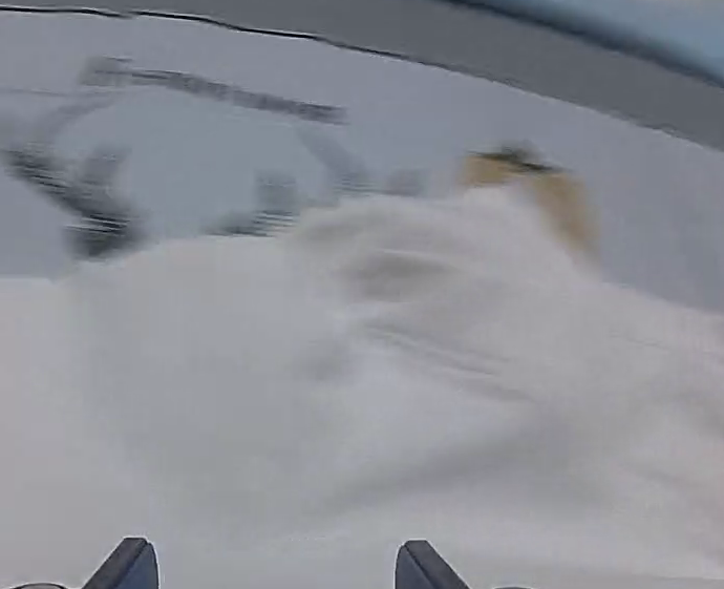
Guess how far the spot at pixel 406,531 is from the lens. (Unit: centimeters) 24.6 centimeters from the camera.
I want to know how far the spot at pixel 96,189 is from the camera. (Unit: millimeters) Around 318 millimeters.
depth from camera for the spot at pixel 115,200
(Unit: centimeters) About 31.6 centimeters from the camera.
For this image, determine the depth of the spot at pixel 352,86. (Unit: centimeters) Depth: 41.2 centimeters.
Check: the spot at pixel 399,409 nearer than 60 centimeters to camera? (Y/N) Y
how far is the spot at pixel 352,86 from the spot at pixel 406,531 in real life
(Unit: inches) ~9.9 inches
